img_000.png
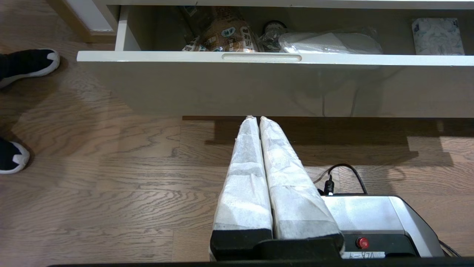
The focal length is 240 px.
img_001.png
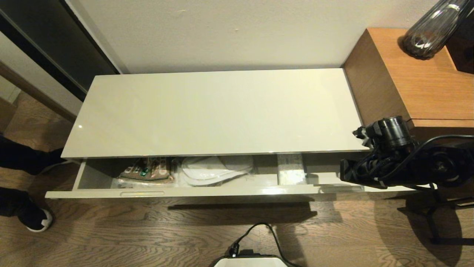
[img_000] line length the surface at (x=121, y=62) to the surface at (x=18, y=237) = 37 inches
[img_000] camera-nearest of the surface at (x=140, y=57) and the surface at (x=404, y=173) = the surface at (x=140, y=57)
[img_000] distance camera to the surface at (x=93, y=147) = 38 inches
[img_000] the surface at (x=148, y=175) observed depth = 37 inches
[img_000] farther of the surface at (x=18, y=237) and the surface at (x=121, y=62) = the surface at (x=18, y=237)
